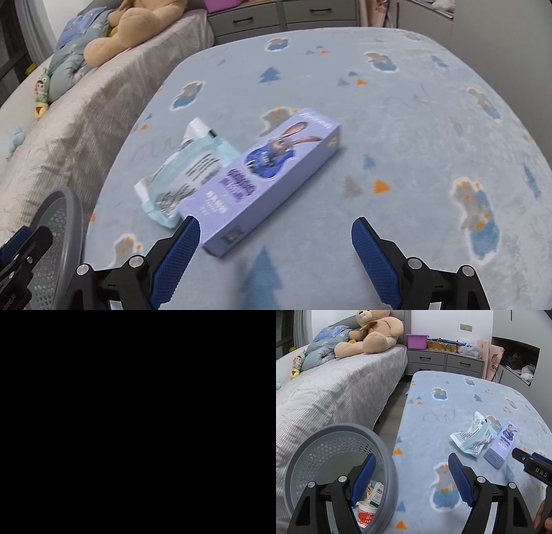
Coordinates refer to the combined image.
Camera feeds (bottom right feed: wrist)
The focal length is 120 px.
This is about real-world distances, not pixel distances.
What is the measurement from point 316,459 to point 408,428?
0.265 meters

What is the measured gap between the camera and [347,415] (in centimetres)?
43.7

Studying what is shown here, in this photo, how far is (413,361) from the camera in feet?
4.135

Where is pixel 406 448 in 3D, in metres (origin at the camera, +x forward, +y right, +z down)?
(0.224, -0.014, 0.051)

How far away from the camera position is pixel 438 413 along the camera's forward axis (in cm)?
30.7

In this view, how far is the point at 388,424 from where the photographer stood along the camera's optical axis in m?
0.893

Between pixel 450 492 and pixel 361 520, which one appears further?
pixel 361 520

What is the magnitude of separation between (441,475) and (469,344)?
145.8cm

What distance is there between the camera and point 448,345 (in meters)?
1.223

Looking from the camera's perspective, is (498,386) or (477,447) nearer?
(477,447)

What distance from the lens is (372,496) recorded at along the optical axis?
0.968 ft

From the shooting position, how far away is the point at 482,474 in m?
0.177

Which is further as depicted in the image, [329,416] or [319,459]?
[329,416]

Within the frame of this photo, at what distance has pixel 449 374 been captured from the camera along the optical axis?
1.773 ft

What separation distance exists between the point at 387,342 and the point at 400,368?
0.318 m

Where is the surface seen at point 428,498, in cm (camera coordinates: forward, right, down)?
(15.2, 2.3, 11.7)

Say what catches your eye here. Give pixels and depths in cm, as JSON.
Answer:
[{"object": "small box", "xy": [378, 494], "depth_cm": 30.2}, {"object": "bed", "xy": [335, 396], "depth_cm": 37.0}, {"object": "grey bin", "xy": [380, 449], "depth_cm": 18.5}, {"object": "paper cup", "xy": [365, 513], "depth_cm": 23.6}]

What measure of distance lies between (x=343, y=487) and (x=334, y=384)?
0.449 metres
